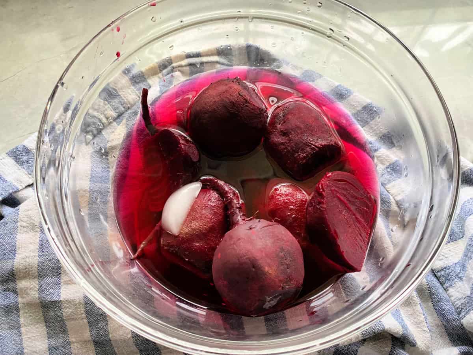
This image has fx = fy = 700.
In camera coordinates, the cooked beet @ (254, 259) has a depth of 45.8cm.
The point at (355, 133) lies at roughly 58.9cm from the camera.
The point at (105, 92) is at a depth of 57.5cm.
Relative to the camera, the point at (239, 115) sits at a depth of 51.1cm.
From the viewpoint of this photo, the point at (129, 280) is 52.7cm away.
